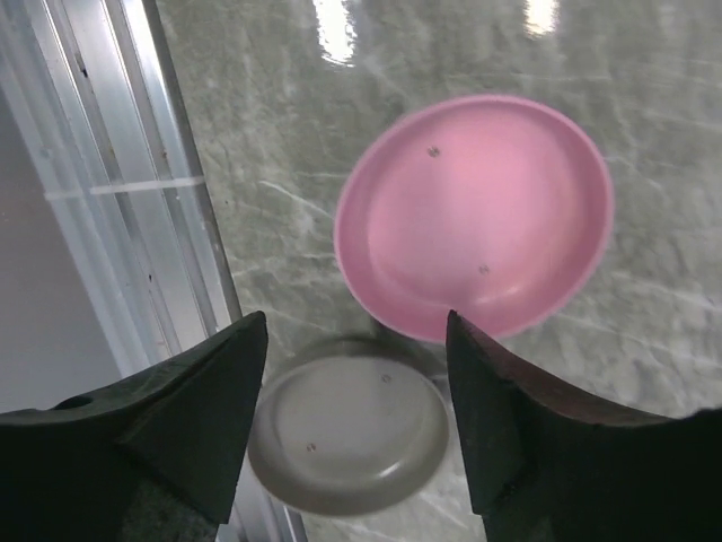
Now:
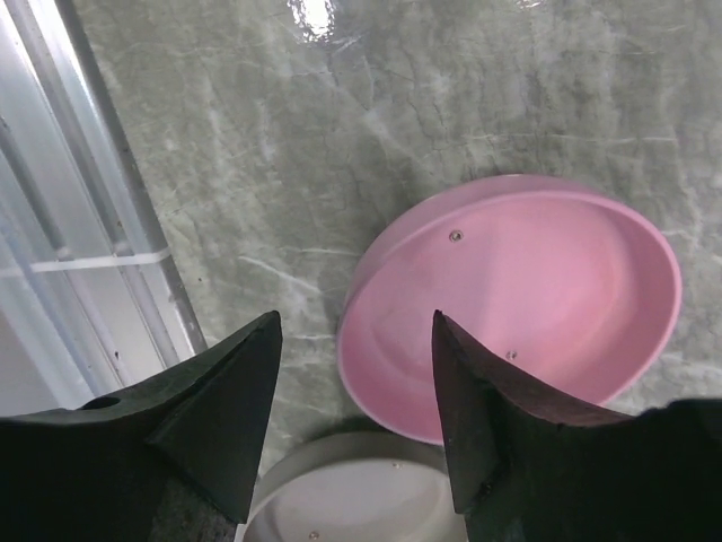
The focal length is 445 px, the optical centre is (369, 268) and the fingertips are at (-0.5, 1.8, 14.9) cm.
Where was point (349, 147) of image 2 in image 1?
[352, 85]
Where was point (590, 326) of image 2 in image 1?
[548, 242]
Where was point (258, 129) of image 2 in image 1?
[282, 70]
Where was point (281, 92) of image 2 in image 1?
[300, 39]
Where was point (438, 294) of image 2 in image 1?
[422, 208]
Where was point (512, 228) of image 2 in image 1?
[482, 148]
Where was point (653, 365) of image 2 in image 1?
[606, 283]
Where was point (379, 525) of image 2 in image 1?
[371, 441]
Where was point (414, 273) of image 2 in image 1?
[401, 189]
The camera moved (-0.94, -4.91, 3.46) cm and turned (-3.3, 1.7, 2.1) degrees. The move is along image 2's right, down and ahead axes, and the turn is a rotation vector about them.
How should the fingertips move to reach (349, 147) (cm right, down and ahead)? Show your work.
In image 1: (352, 85)
Lens distortion: small
Corrected for the turn = (352, 85) rotated by (3.3, -1.7, -2.1) degrees = (331, 55)
Parallax in y = 55 - 147 = -92 px
Pixels from centre = 55 - 268 = -213 px
Depth = (focal length · move down - pixels from centre · move ahead) / parallax = (445 · (-4.91) - (-213) · 3.46) / (-92) = (-2184.95 - (-736.98)) / (-92) = -1447.97 / (-92) = 15.7 cm
Right of the camera = (x - centre x) · depth / focal length = (349 - 369) · 15.7 / 445 = -0.7 cm
Down from the camera = (y - centre y) · depth / focal length = (147 - 268) · 15.7 / 445 = -4.3 cm
From the fingertips = (right, down, depth) - fingertips = (-0.7, -4.3, 15.7) - (-0.5, 1.8, 14.9) = (-0.2, -6.1, 0.8) cm
Between the fingers? no
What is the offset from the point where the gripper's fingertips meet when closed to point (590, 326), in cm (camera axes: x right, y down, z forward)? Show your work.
In image 1: (548, 242)
Lens distortion: small
Corrected for the turn = (548, 242) rotated by (3.3, -1.7, -2.1) degrees = (532, 210)
Parallax in y = 210 - 326 = -116 px
Pixels from centre = 210 - 268 = -58 px
Depth = (focal length · move down - pixels from centre · move ahead) / parallax = (445 · (-4.91) - (-58) · 3.46) / (-116) = (-2184.95 - (-200.68)) / (-116) = -1984.27 / (-116) = 17.1 cm
Right of the camera = (x - centre x) · depth / focal length = (590 - 369) · 17.1 / 445 = 8.5 cm
Down from the camera = (y - centre y) · depth / focal length = (326 - 268) · 17.1 / 445 = 2.2 cm
From the fingertips = (right, down, depth) - fingertips = (8.5, 2.2, 17.1) - (-0.5, 1.8, 14.9) = (9.0, 0.4, 2.2) cm
Between the fingers? no
